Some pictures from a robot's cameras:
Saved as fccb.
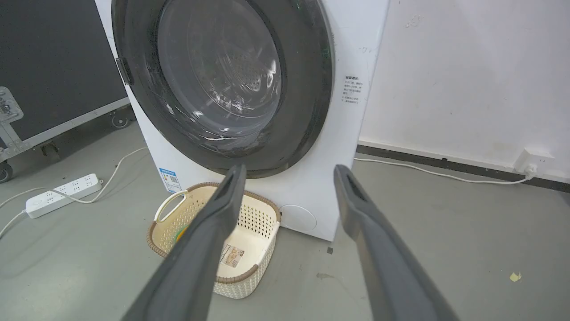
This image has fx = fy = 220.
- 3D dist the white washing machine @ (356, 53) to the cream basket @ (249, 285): 51 cm.
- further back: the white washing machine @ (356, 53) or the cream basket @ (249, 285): The cream basket.
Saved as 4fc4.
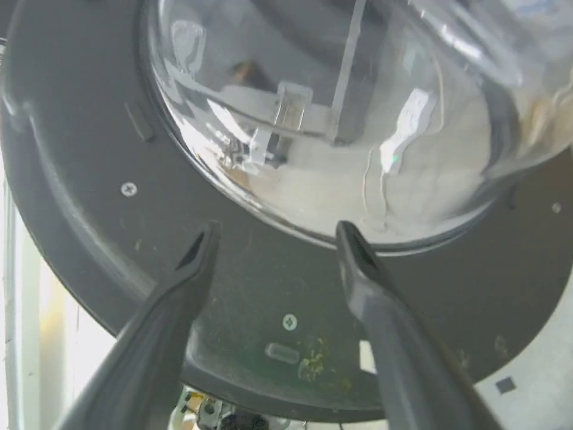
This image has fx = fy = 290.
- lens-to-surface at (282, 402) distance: 14 cm.
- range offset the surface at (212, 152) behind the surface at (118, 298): 3 cm.
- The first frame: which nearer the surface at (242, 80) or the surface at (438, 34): The surface at (242, 80).
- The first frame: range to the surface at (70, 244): 66 cm.
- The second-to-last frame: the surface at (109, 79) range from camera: 111 cm.
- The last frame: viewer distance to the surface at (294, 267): 16 cm.
